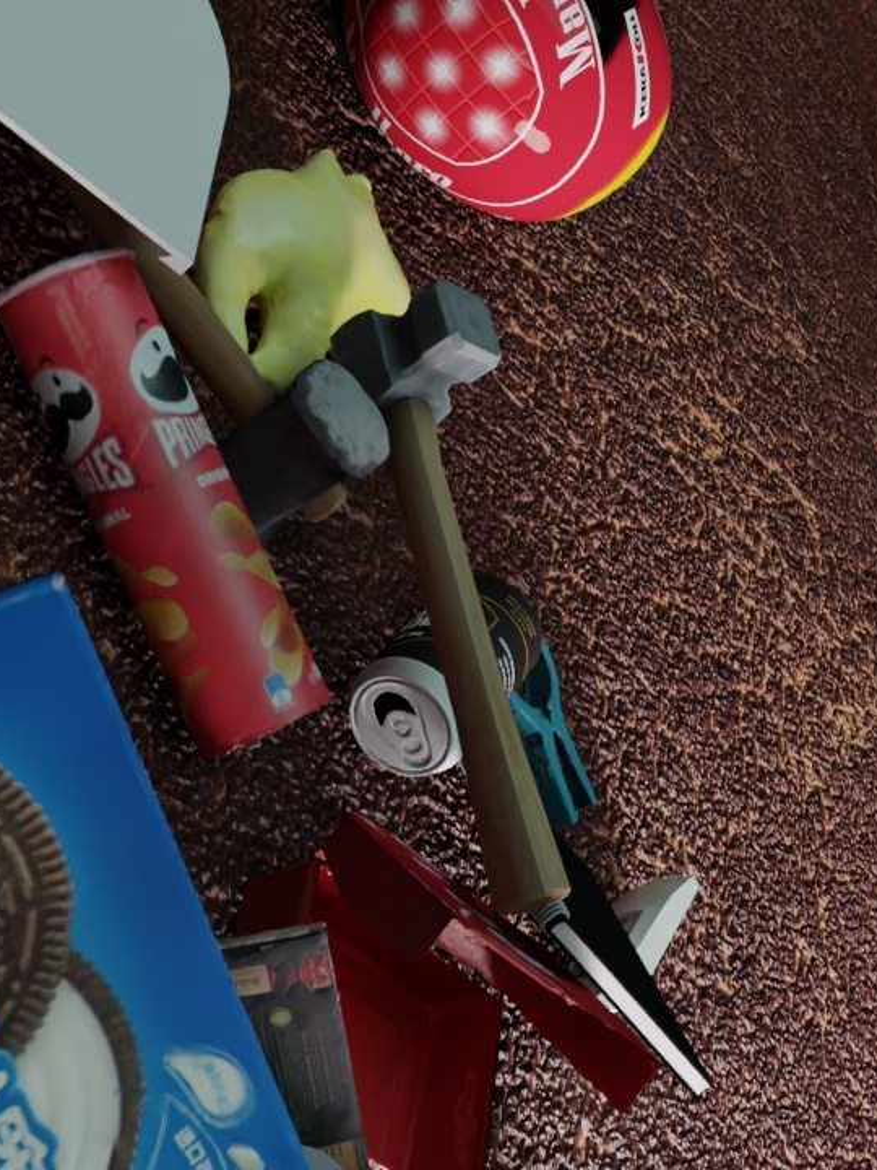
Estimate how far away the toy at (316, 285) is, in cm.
86.1
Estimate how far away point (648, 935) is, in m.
0.914
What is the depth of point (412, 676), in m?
0.806
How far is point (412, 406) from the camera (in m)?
0.729
